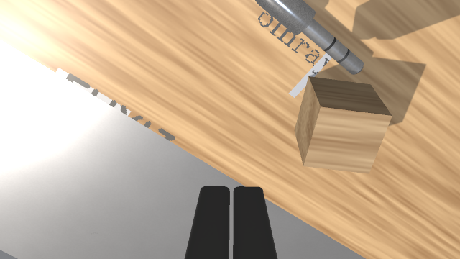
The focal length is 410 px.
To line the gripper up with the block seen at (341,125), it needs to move 4.0 cm right.
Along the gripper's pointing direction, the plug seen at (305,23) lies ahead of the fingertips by 6.3 cm.
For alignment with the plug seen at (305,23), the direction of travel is right.
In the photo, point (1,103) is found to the left of the gripper.
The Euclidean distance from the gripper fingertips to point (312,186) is 10.0 cm.
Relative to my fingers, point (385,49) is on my right.
